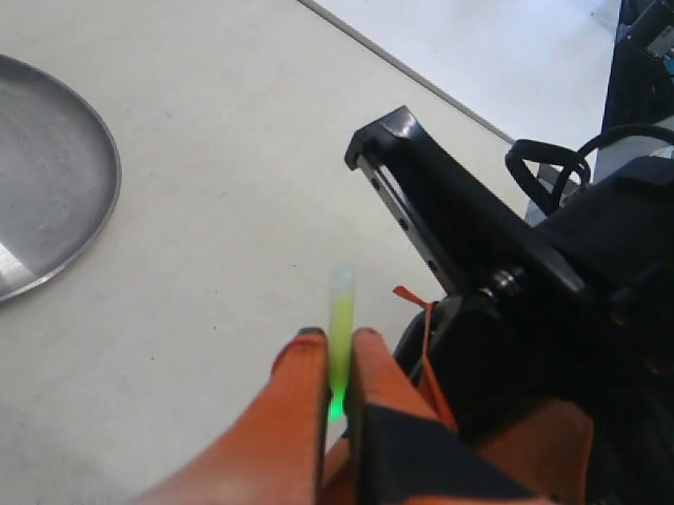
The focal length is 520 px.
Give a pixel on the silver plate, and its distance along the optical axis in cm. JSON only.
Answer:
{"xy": [42, 179], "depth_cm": 41.4}

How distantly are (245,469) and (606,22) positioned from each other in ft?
4.25

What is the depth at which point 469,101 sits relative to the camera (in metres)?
0.71

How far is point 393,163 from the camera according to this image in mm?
184

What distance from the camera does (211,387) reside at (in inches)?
14.61

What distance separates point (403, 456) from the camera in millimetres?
70

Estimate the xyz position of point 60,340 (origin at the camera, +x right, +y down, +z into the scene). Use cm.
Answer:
(-18.5, 7.5, 35.2)

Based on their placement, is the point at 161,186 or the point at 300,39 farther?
the point at 300,39

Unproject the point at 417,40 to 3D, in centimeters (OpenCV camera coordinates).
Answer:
(12.0, -27.4, 75.7)

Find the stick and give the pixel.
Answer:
[340, 310]

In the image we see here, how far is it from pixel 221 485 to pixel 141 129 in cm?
47.5

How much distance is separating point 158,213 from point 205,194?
48mm

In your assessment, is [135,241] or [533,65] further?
[533,65]

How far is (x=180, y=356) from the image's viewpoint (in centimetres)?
37.7

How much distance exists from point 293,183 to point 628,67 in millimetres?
949

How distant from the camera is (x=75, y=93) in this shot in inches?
18.21

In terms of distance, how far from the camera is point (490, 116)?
712mm

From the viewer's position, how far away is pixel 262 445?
2.81 inches

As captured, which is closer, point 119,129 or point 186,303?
point 186,303
